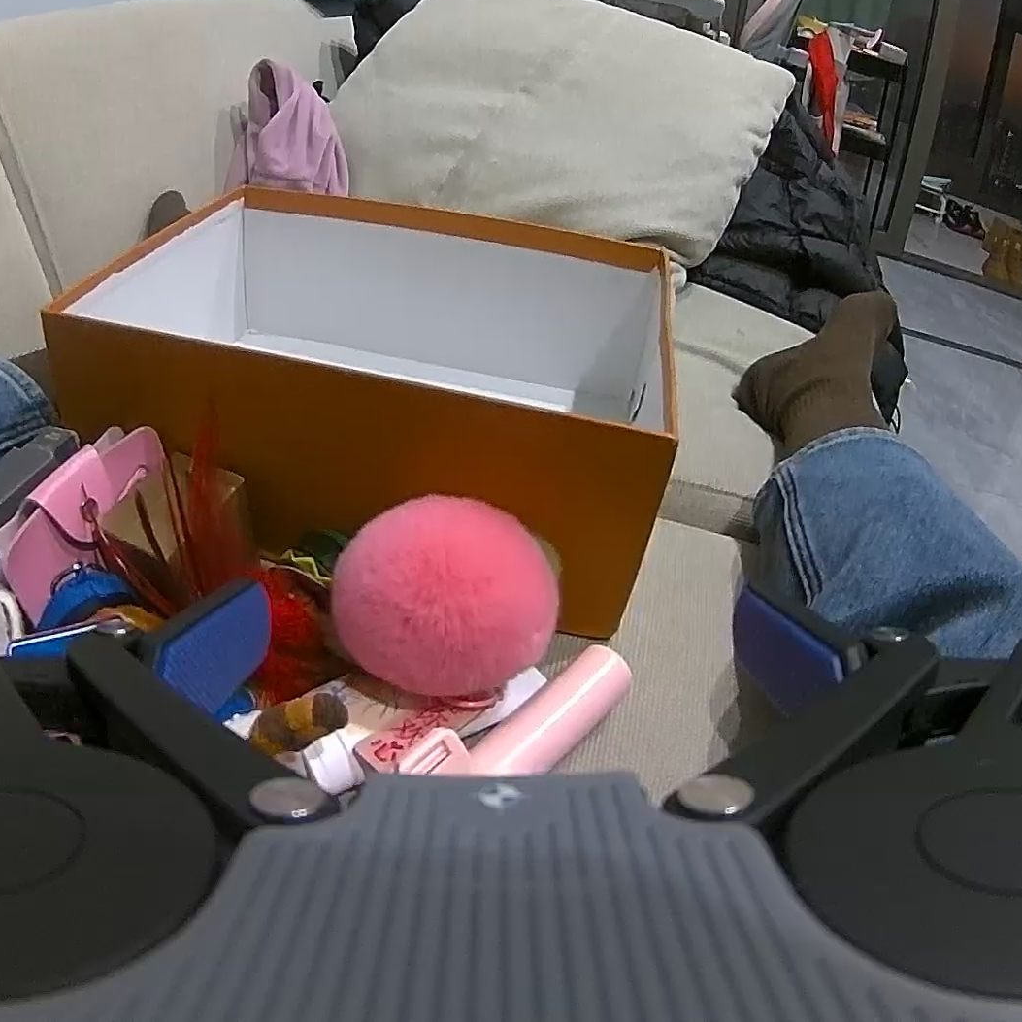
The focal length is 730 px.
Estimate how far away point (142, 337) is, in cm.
30.0
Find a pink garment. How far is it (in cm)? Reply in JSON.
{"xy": [286, 139], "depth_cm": 62.3}
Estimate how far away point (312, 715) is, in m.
0.223
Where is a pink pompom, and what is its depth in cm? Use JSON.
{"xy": [444, 585], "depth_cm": 26.1}
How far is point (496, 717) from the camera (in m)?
0.281
